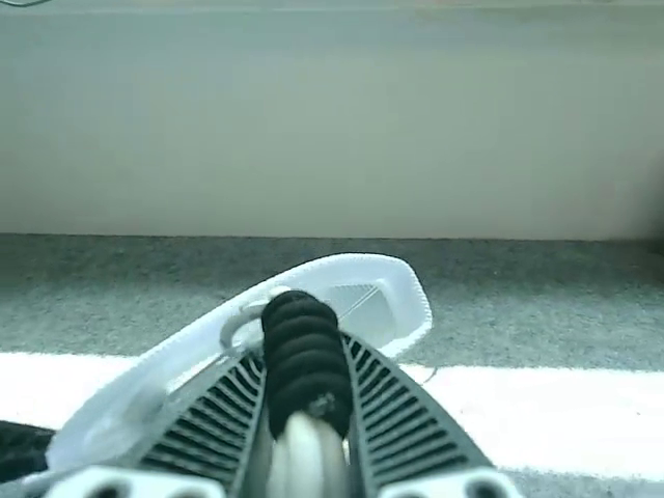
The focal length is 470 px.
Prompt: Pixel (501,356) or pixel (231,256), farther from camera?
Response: Pixel (231,256).

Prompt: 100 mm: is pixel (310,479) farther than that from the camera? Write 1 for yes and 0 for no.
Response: 0

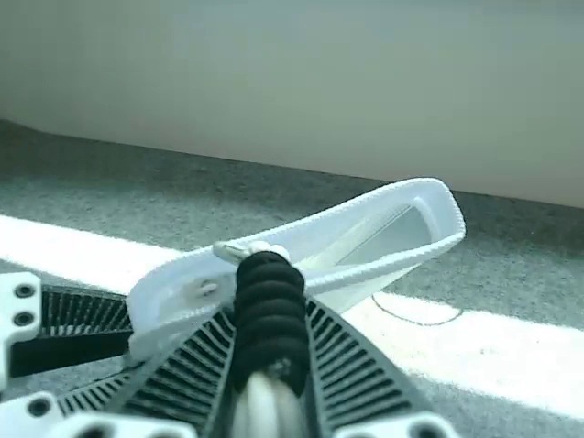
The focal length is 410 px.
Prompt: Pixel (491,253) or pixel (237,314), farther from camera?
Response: Pixel (491,253).

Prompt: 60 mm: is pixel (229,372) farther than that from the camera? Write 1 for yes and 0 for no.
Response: 1

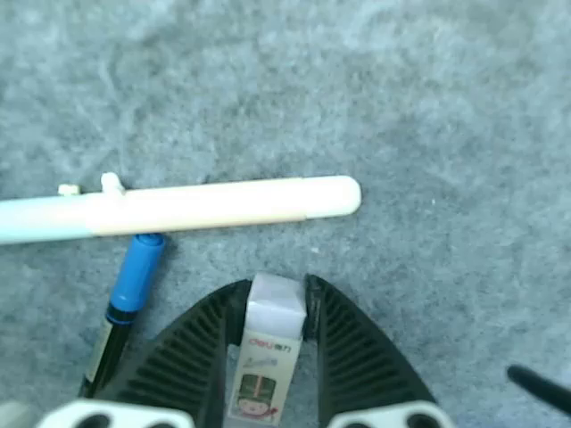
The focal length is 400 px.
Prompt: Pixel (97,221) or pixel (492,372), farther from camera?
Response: Pixel (492,372).

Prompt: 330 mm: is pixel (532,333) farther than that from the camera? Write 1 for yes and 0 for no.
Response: 0

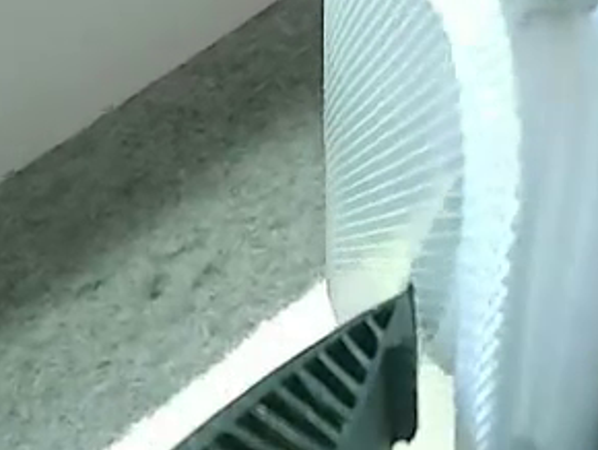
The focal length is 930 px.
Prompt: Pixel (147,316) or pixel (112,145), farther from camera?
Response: Pixel (112,145).

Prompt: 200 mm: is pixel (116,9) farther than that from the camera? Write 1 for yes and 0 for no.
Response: 1

